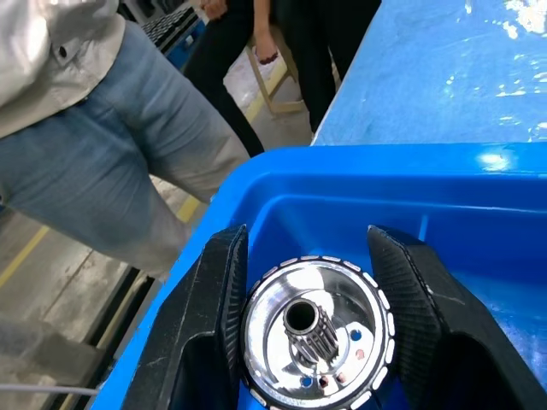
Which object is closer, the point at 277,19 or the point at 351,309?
the point at 351,309

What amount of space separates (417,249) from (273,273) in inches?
1.40

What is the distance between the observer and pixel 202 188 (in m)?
0.74

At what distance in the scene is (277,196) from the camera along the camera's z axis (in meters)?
0.14

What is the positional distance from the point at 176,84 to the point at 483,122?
0.53m

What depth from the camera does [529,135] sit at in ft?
0.56

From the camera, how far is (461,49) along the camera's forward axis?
0.23m

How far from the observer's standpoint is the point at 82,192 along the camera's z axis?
0.51 meters

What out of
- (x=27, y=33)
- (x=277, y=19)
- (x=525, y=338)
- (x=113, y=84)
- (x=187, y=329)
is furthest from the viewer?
(x=277, y=19)

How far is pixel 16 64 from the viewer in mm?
370

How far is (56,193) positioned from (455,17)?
0.53m

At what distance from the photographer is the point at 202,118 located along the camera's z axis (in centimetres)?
65.7

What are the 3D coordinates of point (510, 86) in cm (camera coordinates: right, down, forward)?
(14.2, -6.9, 19.4)

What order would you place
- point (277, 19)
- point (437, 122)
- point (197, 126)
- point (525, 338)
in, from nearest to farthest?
1. point (525, 338)
2. point (437, 122)
3. point (197, 126)
4. point (277, 19)

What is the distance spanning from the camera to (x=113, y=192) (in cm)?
54.4

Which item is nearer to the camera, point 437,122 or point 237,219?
point 237,219

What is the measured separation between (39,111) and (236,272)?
0.47 meters

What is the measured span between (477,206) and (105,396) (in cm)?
13.6

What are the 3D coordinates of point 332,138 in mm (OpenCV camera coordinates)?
(43, -44, 225)

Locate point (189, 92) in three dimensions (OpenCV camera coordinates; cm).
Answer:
(-14.8, -21.0, 62.6)

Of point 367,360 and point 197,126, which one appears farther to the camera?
point 197,126

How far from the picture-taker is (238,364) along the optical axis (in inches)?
2.93

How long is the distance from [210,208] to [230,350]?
7.8 cm
